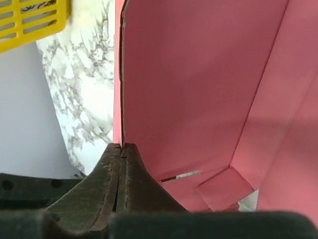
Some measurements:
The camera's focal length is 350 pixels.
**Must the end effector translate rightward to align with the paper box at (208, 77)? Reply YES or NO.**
YES

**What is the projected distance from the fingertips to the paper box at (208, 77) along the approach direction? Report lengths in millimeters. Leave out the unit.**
30

